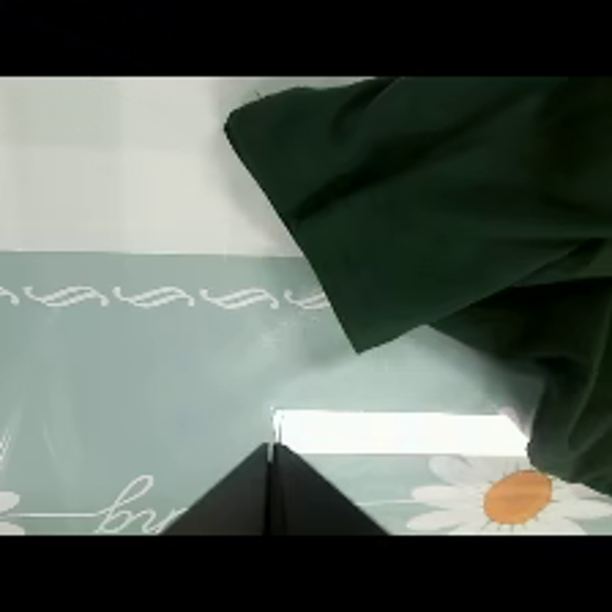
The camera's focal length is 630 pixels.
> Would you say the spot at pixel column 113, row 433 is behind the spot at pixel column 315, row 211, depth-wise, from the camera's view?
Yep
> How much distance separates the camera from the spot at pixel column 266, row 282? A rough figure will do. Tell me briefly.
Somewhere near 11 inches.
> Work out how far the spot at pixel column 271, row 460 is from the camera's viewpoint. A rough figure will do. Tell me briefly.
Maybe 7 inches.
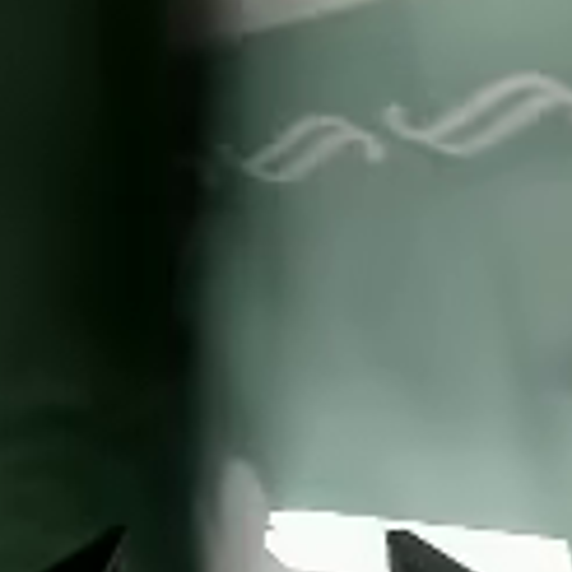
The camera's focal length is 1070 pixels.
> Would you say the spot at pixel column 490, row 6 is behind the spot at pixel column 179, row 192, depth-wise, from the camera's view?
Nope
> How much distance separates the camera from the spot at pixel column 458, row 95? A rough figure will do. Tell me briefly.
Somewhere near 6 inches.
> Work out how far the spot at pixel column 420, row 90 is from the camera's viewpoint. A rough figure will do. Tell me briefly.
Maybe 7 inches.
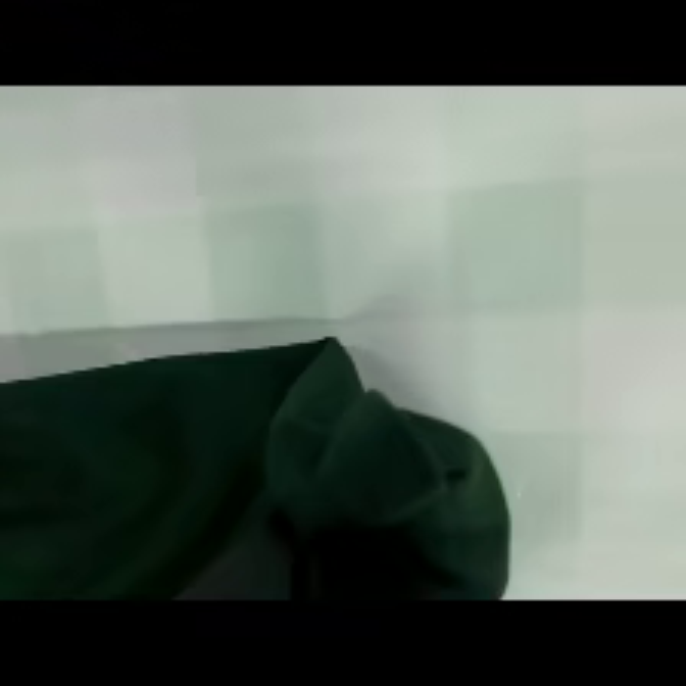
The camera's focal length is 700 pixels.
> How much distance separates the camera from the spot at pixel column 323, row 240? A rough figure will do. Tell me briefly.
Somewhere near 10 inches.
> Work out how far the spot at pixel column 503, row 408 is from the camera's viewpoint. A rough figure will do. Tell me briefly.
Maybe 10 inches.
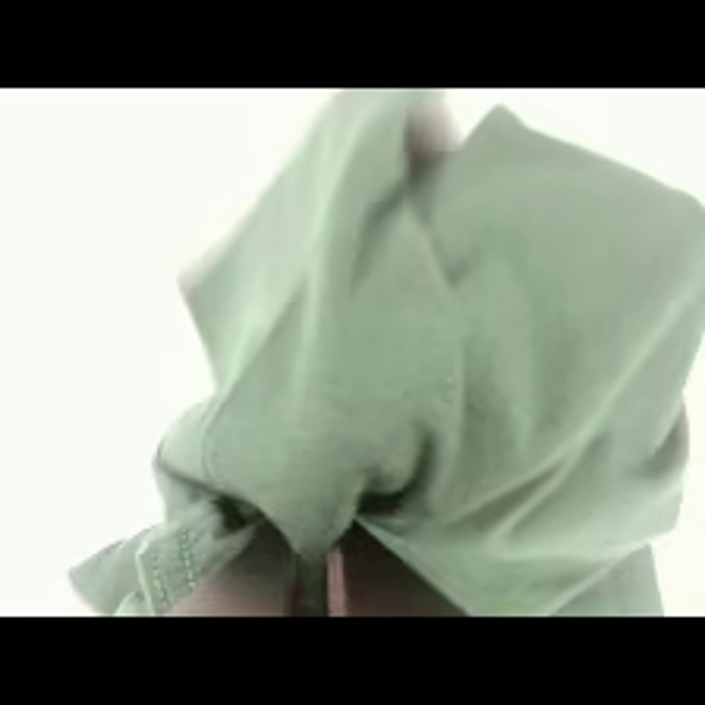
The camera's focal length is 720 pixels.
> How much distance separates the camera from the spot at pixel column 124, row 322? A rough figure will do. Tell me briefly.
Somewhere near 14 inches.
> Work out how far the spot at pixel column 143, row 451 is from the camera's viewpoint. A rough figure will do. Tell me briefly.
Maybe 15 inches.
